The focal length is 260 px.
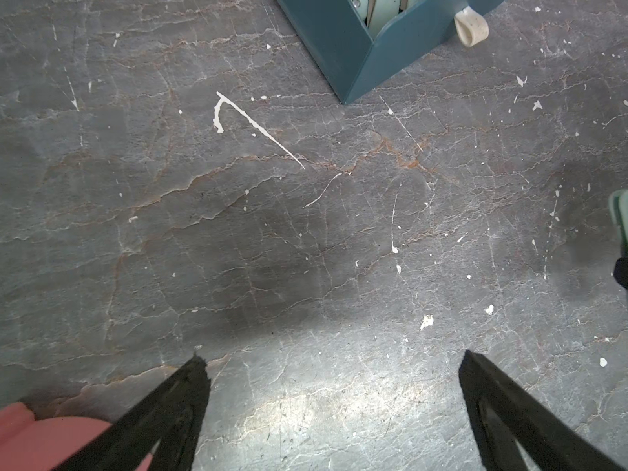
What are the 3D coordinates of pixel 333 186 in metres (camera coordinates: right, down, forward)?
(0.014, -0.031, 0.174)

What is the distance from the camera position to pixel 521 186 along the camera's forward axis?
0.642ft

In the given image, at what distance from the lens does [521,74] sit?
206 millimetres

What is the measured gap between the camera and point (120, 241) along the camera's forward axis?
155mm

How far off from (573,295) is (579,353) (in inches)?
1.63

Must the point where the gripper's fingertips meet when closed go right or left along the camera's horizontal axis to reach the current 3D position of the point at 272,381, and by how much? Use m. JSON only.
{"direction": "left", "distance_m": 0.032}

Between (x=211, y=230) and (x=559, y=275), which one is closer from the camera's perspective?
(x=211, y=230)

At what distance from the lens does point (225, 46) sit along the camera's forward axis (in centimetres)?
17.1

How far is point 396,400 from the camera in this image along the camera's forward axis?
16.9 cm

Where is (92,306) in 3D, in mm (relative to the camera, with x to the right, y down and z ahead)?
(-116, 35, 151)

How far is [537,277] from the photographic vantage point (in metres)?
0.19

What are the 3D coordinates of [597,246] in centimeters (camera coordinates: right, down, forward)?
(23.9, 0.9, 20.2)

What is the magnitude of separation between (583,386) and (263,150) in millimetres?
288

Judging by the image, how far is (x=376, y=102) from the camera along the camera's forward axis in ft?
0.60

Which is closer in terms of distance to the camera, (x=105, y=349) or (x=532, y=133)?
(x=105, y=349)

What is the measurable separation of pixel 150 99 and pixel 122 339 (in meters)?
0.13

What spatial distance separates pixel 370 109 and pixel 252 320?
15.3 centimetres

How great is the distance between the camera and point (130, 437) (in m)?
0.07

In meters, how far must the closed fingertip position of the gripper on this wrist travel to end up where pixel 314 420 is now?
0.09

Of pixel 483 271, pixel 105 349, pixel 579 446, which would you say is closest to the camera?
pixel 579 446

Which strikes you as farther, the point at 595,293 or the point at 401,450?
the point at 595,293

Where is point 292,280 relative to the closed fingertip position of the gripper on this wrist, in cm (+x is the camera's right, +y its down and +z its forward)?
(-2.1, -2.1, 6.9)

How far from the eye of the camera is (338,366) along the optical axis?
166 mm

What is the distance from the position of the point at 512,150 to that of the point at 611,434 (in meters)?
0.22

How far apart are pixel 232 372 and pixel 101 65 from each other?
18.3 cm

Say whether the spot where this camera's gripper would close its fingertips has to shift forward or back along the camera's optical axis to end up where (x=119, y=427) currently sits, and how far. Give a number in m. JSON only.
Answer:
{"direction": "back", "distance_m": 0.027}

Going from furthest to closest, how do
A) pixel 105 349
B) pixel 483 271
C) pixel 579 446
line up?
pixel 483 271 > pixel 105 349 > pixel 579 446
